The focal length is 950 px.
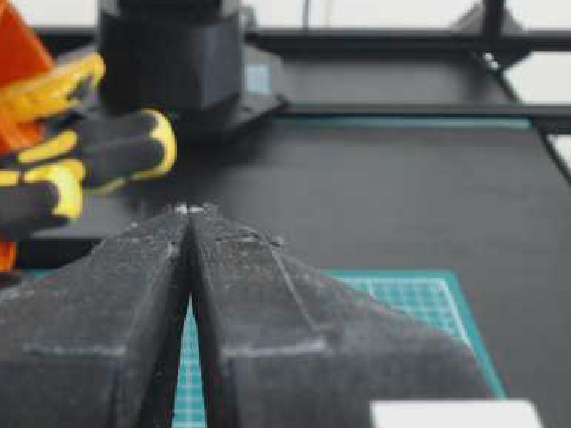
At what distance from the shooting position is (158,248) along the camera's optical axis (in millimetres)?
134

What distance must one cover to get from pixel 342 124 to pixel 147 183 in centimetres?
19.5

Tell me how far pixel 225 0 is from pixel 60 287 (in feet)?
2.29

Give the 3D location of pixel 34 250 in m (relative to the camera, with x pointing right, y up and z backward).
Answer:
(-0.162, -0.024, -0.605)

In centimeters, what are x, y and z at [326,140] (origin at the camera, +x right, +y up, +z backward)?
(3.4, 6.2, -79.7)

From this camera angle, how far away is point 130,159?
0.40 meters

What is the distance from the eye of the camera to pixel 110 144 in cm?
39.3

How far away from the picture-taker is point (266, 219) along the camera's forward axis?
2.270 feet

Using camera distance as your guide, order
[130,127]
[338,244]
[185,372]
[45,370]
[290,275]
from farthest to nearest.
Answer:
[338,244] → [185,372] → [130,127] → [290,275] → [45,370]

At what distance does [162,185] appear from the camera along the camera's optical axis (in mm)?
719

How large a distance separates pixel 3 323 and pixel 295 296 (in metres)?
0.03

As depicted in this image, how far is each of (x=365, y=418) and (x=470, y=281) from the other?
0.58 m

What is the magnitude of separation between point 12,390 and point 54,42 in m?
0.86

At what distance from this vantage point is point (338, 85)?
0.88 m

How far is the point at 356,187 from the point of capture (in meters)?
0.74

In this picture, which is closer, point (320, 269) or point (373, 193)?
point (320, 269)

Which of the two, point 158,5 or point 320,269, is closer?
point 320,269

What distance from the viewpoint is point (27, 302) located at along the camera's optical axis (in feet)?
0.35

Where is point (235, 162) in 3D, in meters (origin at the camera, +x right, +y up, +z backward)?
(-0.040, 0.041, -0.755)

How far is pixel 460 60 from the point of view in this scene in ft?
3.11

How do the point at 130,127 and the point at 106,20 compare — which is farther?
the point at 106,20

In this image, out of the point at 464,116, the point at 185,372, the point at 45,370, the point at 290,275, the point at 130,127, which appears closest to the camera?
the point at 45,370
